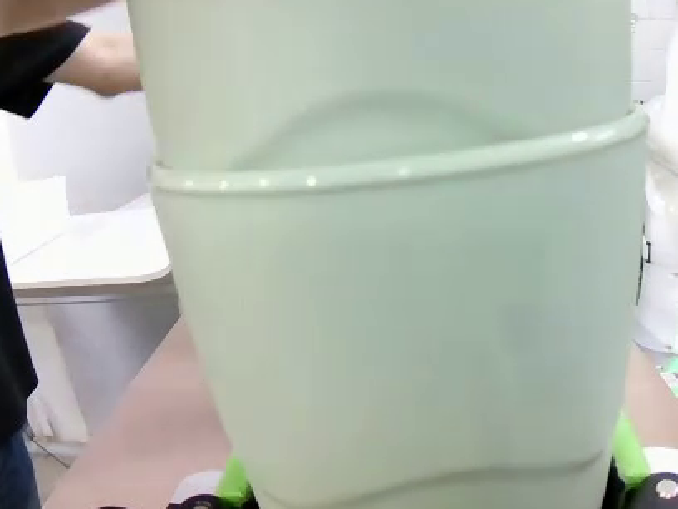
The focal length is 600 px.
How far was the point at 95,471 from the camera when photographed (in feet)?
1.715

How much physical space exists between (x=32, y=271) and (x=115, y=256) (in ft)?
0.642

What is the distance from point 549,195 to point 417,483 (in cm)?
4.4

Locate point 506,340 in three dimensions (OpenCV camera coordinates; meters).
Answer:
(0.021, 0.011, 0.072)

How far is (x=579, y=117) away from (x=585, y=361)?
3.4 centimetres

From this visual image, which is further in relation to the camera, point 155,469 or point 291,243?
point 155,469

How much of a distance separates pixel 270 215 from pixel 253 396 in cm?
2.9

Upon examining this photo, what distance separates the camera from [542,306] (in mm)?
71

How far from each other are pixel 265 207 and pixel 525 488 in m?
0.056

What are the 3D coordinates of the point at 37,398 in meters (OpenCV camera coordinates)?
(-1.111, 0.528, 1.984)

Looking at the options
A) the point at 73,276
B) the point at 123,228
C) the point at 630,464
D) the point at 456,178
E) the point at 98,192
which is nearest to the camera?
the point at 456,178

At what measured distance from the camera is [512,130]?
6.3 centimetres

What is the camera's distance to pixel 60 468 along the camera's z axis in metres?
1.921

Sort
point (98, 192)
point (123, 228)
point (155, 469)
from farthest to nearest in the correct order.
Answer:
point (98, 192), point (123, 228), point (155, 469)

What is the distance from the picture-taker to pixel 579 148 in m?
0.065

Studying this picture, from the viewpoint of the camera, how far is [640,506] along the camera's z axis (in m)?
0.084

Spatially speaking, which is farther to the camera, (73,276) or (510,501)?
(73,276)

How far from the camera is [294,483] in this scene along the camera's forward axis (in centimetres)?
8.7

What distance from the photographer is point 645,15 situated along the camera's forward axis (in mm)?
2920

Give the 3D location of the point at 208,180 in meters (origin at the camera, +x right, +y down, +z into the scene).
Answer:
(-0.016, -0.009, 0.070)

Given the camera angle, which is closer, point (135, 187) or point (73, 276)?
point (73, 276)

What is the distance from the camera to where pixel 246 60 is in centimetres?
6.4

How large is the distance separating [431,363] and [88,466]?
56.0 cm
